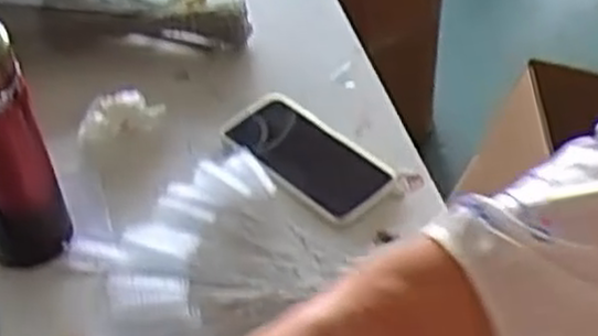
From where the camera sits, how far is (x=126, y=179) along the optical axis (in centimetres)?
80.8

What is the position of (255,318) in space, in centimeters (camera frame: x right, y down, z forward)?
(-3.2, 11.2, 64.9)

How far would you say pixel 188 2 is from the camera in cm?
96.9

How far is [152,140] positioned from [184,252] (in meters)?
0.184

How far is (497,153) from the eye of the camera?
1118 mm

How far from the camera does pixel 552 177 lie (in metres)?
0.379

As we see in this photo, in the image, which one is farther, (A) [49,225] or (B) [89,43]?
(B) [89,43]

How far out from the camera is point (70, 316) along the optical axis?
0.697 metres

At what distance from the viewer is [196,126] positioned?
85.2 centimetres

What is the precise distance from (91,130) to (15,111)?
0.171m

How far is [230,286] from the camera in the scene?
2.173ft

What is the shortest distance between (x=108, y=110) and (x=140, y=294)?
9.64 inches

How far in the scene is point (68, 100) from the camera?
887 millimetres

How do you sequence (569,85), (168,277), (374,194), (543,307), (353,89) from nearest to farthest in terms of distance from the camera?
(543,307)
(168,277)
(374,194)
(353,89)
(569,85)

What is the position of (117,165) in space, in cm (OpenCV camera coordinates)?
(-16.8, -0.2, 80.9)

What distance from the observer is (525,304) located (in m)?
0.354

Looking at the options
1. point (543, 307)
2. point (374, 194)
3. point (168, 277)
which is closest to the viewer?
point (543, 307)

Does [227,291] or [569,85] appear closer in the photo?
[227,291]

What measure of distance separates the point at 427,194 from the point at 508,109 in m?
0.369

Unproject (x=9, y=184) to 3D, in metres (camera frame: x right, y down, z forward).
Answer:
(-0.218, 0.012, 0.660)

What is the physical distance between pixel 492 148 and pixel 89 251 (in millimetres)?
597

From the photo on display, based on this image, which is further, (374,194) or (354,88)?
(354,88)

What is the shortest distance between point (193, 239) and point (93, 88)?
269mm
